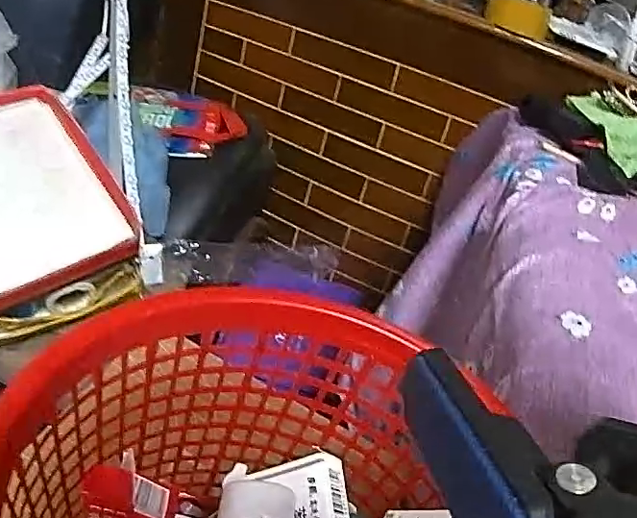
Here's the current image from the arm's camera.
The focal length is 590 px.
Could you estimate how far the surface at (90, 376) is from the camera?

The surface at (90, 376) sits 20.0 cm from the camera.

Could you estimate how far the surface at (426, 319) is from the camera?

The surface at (426, 319) sits 59.2 cm from the camera.

Could you estimate how far the surface at (175, 208) is from the camera?

The surface at (175, 208) sits 83.9 cm from the camera.

Could you estimate how far the surface at (97, 301) is from the camera?

The surface at (97, 301) sits 61.9 cm from the camera.

